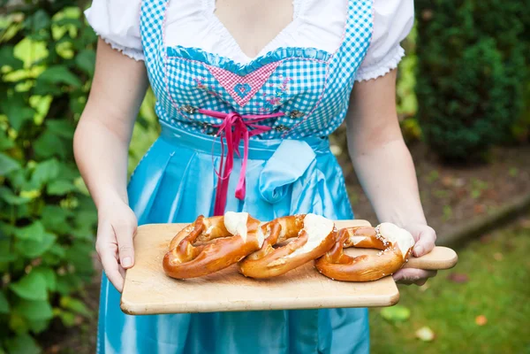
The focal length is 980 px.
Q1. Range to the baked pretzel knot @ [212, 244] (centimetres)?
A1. 136 centimetres

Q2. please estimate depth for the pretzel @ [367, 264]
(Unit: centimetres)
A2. 136 centimetres

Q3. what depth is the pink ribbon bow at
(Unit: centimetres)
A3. 152 centimetres

